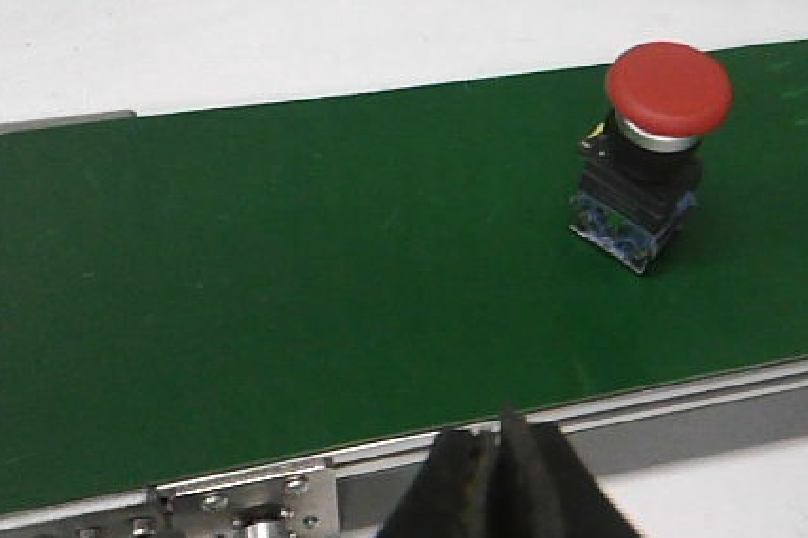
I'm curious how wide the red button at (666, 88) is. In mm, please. ~36 millimeters
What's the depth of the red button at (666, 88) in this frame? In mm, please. ~272 millimeters
